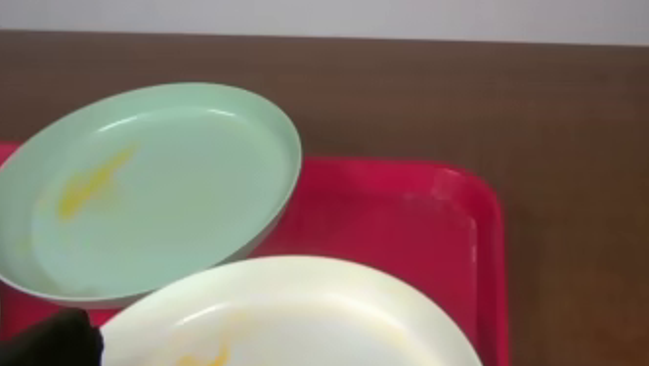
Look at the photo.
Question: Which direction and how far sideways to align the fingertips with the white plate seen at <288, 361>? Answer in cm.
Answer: left: 5.1 centimeters

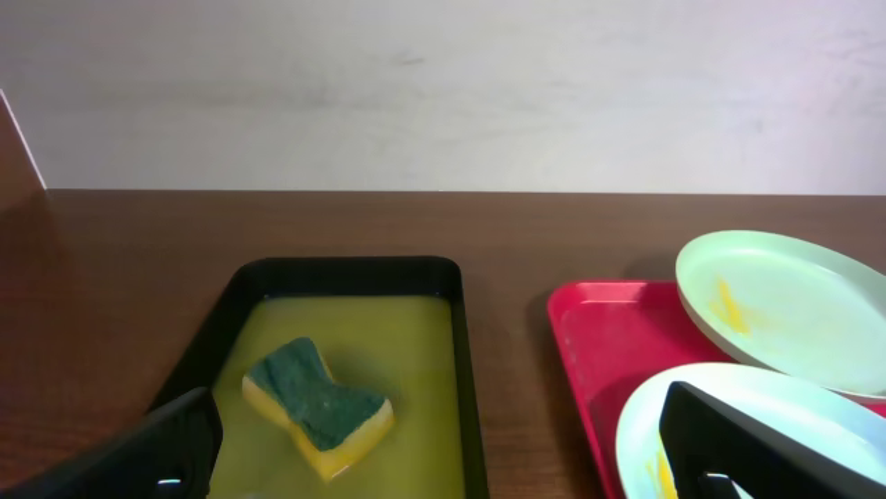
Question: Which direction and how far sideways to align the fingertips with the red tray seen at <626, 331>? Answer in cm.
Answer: right: 15.1 centimeters

